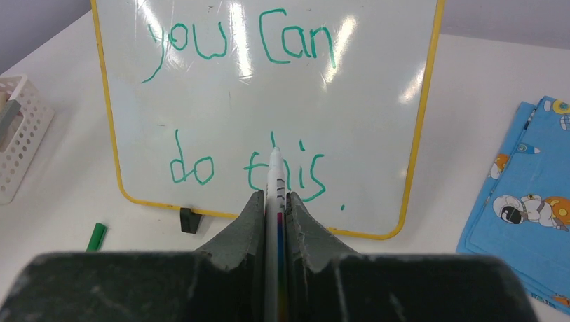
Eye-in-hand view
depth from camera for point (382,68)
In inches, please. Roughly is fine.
Roughly 11 in

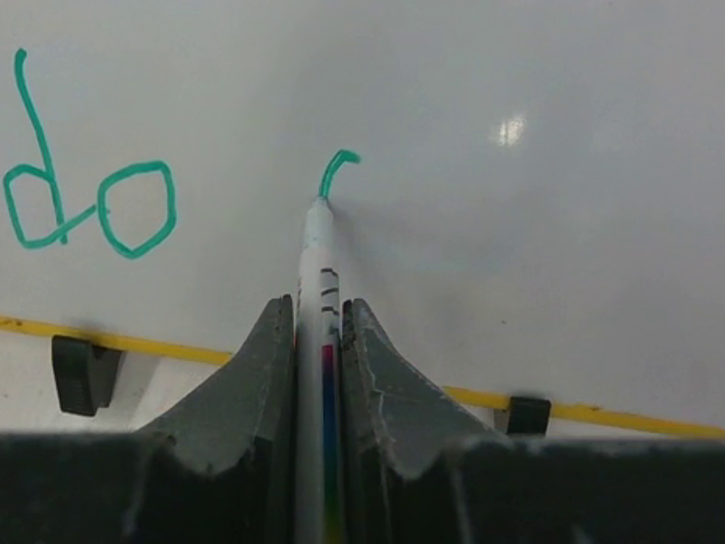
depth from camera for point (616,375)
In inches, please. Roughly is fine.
Roughly 9 in

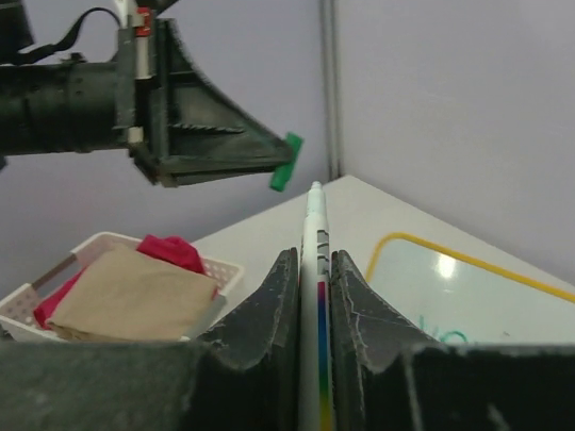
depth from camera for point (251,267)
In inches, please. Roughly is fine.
Roughly 32 in

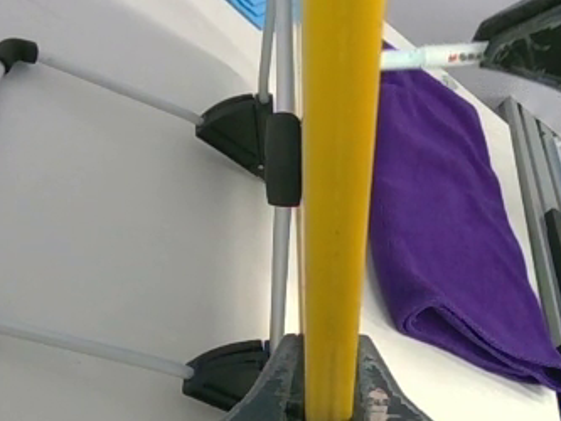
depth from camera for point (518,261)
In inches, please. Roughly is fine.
Roughly 20 in

